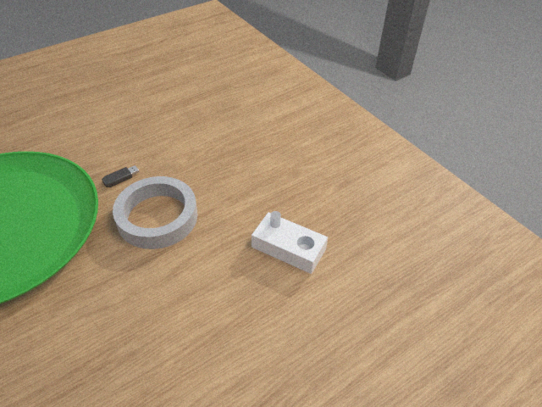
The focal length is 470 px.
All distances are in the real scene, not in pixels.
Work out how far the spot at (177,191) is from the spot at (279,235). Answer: 6 in
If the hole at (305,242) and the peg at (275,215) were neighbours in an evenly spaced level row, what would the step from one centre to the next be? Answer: 2 in
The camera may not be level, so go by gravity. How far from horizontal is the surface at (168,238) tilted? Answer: 90°
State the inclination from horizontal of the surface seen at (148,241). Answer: 89°
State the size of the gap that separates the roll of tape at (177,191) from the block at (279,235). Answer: 3 in
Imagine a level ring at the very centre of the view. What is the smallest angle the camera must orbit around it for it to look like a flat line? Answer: 48°
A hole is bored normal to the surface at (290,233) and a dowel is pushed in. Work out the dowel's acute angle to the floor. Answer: 90°
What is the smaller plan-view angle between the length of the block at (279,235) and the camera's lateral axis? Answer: 29°
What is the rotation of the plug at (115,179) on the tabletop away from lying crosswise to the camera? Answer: 36°
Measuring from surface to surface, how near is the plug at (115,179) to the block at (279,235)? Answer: 8 in
